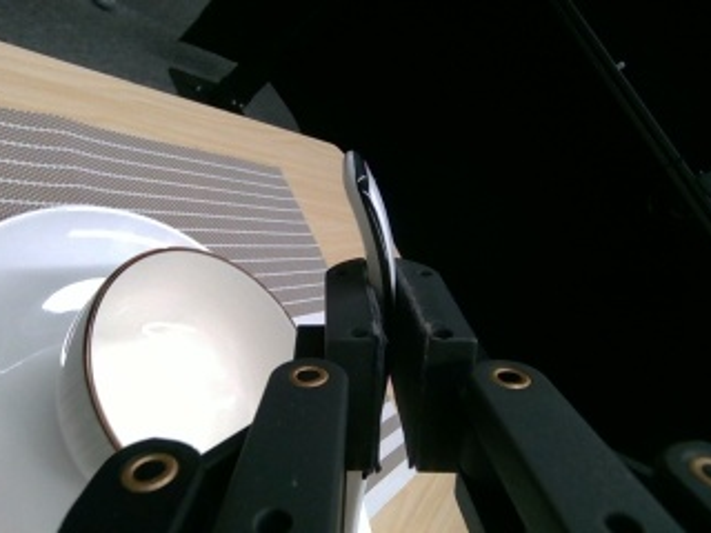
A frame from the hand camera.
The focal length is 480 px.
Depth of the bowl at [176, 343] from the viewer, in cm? Roughly 23.3 centimetres.
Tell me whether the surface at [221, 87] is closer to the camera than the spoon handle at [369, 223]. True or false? False.
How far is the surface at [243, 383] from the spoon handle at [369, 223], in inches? Roughly 6.9 inches.
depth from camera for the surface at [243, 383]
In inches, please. Roughly 9.6 inches.
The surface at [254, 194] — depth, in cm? Roughly 41.0 centimetres.
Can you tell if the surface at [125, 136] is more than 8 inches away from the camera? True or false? True.
